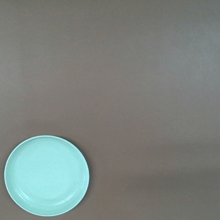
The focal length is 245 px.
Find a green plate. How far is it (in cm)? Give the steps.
Pixel: (47, 174)
Endpoints: (4, 176), (89, 176)
Span in pixels = 89 - 4 = 85 px
True span ≈ 20.1 cm
Depth = focal length × true span / span in pixels = 245 × 20.1 / 85 = 57.9 cm
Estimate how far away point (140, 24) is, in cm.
53.1
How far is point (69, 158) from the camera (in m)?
0.58
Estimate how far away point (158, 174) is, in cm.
59.0
